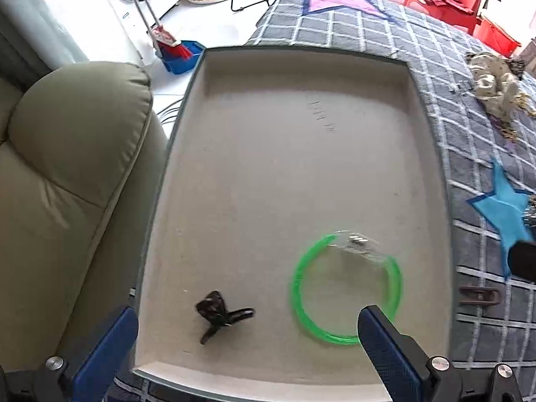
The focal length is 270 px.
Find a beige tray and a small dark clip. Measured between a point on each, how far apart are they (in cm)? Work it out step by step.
Beige tray: pixel (293, 145), depth ≈ 20.8 cm
Small dark clip: pixel (212, 308), depth ≈ 16.5 cm
Difference across the image ≈ 13.4 cm
Depth difference = 20.8 - 16.5 = 4.3 cm
Distance = √(difference across the image² + depth difference²) = √(13.4² + 4.3²) = 14.1 cm
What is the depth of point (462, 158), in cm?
19.1
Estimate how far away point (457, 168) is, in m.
0.189
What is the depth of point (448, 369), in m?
0.057
